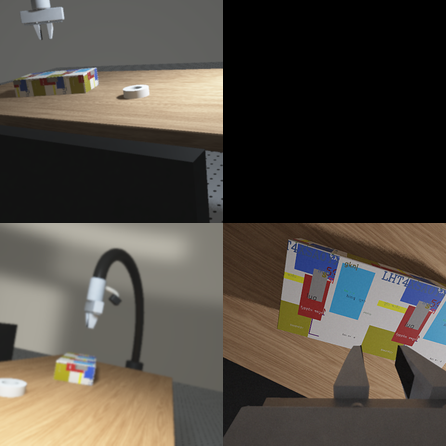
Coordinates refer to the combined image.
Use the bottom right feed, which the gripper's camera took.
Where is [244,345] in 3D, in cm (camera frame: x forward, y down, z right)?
(30.9, 1.9, -15.4)

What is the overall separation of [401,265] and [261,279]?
0.616 ft

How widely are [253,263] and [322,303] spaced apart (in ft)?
0.379

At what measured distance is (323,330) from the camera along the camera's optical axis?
0.729ft

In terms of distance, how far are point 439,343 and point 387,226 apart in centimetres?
15.4

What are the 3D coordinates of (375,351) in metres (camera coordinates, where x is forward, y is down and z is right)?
(0.232, 0.023, 0.053)

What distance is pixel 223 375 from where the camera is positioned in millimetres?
600

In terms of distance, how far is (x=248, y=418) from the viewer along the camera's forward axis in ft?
0.202

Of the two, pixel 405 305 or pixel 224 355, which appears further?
pixel 224 355

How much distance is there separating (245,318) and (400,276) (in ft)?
0.758

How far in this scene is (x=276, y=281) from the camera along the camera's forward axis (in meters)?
0.250

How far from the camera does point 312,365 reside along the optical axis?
12.55 inches

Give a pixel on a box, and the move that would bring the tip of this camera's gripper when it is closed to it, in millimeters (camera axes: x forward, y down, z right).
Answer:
(371, 305), offset (87, -47, 14)

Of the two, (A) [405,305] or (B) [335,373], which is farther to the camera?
(B) [335,373]

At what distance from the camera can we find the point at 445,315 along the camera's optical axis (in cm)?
20.1

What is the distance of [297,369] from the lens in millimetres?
326

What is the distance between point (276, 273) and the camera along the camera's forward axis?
24.5 cm
